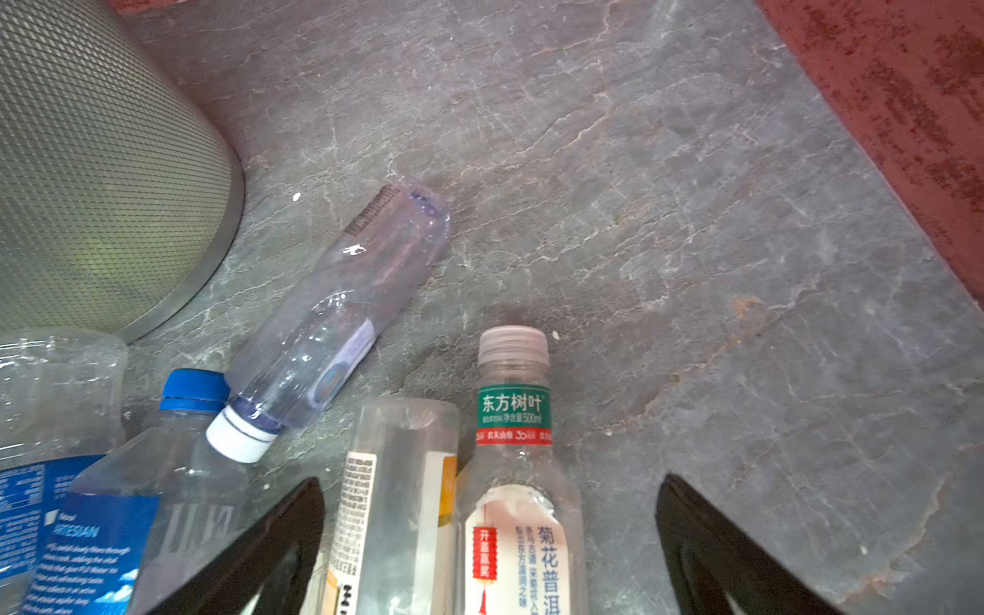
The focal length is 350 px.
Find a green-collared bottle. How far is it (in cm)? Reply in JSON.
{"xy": [520, 573], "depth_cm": 14.0}
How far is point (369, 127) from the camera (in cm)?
30.6
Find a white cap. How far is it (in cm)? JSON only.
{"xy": [510, 342], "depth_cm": 19.1}
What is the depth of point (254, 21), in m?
0.363
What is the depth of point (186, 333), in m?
0.252
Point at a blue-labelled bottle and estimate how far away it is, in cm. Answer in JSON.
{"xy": [295, 364], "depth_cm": 19.0}
